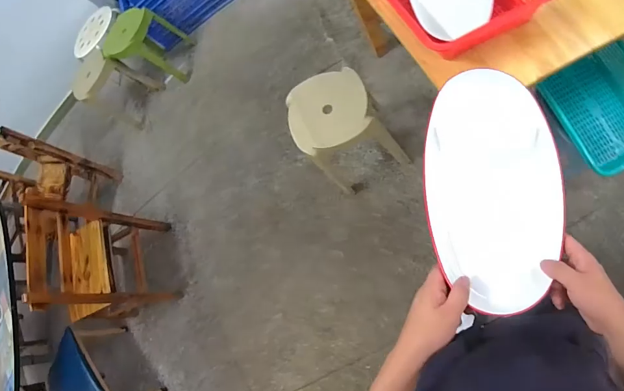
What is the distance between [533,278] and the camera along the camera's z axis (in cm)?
42.9

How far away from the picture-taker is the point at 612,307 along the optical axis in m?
0.35

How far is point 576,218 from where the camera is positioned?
49.97 inches

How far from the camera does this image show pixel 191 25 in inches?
83.88

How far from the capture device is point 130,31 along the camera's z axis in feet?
5.35

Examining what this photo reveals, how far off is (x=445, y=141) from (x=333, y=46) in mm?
1373

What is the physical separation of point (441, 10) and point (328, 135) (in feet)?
1.72

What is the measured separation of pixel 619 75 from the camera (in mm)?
829

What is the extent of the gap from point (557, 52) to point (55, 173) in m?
2.09

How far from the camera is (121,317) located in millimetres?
1873

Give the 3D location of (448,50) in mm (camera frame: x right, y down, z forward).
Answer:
(244, -282, 698)

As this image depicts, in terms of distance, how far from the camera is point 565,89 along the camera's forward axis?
2.972 feet

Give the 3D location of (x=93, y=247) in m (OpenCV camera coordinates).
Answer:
(-0.949, 0.183, 1.526)

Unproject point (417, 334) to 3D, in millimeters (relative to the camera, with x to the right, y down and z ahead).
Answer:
(115, 156, 419)

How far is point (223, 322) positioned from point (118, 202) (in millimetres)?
945

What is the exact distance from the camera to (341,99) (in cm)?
116.8

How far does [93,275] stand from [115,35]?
1.09 meters

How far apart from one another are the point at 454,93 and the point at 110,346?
211.6 centimetres
